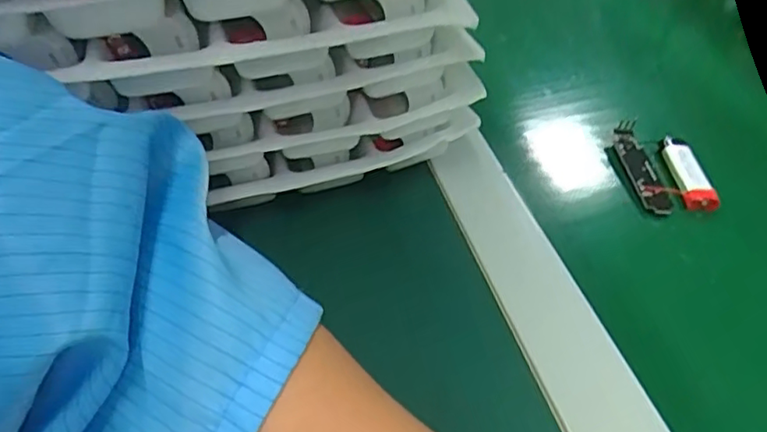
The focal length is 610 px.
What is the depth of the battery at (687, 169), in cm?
35.5
